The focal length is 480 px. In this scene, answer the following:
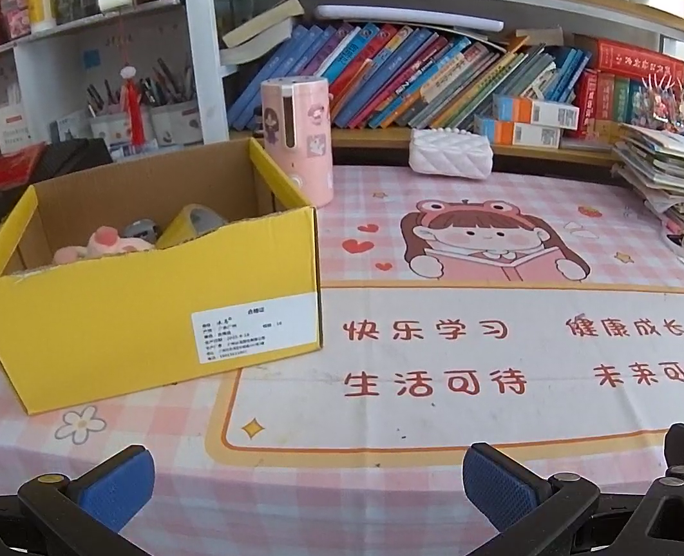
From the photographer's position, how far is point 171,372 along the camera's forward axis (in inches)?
12.70

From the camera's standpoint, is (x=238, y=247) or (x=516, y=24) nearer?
(x=238, y=247)

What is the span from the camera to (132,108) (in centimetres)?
71.5

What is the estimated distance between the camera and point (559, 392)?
319 millimetres

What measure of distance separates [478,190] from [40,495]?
663mm

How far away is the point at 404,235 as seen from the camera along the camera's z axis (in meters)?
0.533

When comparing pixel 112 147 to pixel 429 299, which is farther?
pixel 112 147

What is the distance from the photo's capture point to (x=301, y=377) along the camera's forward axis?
1.104 ft

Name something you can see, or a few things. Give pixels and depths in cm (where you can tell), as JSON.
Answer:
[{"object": "pink cylinder humidifier", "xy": [297, 143], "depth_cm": 55.0}, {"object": "white quilted pouch", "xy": [451, 158], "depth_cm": 67.4}, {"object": "yellow tape roll", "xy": [190, 223], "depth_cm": 36.9}, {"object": "pink plush toy", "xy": [96, 246]}, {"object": "yellow cardboard box", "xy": [154, 307], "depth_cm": 29.4}]

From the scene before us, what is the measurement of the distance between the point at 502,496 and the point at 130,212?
0.451 m

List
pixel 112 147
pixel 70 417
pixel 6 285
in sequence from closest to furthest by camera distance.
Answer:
1. pixel 6 285
2. pixel 70 417
3. pixel 112 147

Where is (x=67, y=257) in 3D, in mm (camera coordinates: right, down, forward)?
(-254, -25, 398)

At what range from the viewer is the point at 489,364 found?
346 mm

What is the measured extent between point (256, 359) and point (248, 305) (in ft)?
0.153

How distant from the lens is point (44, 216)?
1.374ft

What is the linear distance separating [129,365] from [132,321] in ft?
0.120

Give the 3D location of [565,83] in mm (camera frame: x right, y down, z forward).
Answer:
(398, -354, 742)

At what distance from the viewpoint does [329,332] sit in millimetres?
382
